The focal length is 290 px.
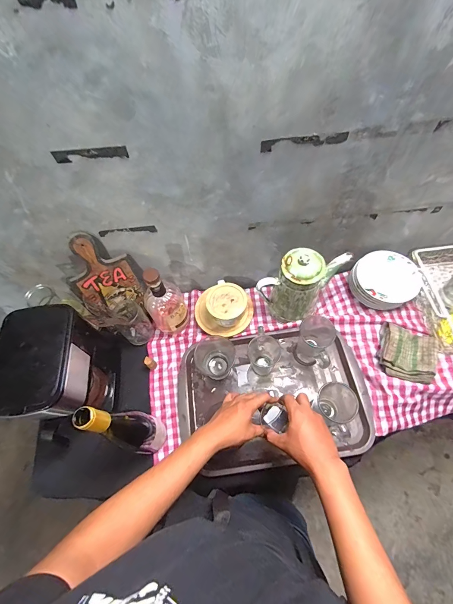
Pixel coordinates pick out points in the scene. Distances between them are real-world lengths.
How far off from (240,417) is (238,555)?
0.709 feet

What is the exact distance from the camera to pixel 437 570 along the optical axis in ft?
3.594

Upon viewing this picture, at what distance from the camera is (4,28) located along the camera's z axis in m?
0.348

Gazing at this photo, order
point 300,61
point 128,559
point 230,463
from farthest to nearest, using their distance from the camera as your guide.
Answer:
point 230,463
point 300,61
point 128,559

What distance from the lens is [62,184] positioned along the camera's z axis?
21.12 inches

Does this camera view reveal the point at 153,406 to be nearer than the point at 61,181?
No

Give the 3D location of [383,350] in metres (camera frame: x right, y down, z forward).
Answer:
(0.370, 0.114, 0.688)

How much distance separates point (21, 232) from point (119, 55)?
0.420 m

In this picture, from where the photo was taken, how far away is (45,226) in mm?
608

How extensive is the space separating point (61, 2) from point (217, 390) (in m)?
0.701

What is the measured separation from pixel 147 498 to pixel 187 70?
59.7cm

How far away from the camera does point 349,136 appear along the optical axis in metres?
0.496

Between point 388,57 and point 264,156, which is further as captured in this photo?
point 264,156

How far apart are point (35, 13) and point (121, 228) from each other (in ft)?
1.121

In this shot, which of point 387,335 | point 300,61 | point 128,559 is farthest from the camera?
point 387,335

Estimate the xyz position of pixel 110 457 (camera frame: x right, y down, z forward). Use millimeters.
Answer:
(-259, 348, 654)

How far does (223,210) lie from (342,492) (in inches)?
20.92

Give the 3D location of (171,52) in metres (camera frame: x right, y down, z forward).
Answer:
(-0.071, -0.322, 0.377)

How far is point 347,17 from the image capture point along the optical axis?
364 mm

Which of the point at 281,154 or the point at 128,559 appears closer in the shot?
the point at 128,559

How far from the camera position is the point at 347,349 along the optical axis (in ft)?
2.428

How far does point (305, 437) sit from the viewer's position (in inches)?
18.18

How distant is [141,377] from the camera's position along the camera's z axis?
0.767 m
